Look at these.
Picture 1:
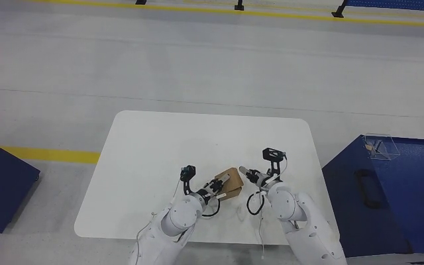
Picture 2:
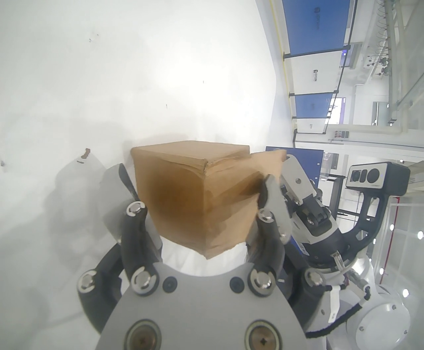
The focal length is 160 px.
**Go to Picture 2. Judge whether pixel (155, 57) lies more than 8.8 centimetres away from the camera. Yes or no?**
Yes

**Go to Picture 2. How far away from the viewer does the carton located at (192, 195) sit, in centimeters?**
10.2

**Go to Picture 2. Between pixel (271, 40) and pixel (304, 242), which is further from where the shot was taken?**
pixel (271, 40)

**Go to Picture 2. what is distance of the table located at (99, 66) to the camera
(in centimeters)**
10.8

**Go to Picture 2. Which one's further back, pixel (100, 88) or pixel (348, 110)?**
pixel (348, 110)

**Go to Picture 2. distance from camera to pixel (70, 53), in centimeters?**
9.2

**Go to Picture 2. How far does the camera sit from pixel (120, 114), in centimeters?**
12.7

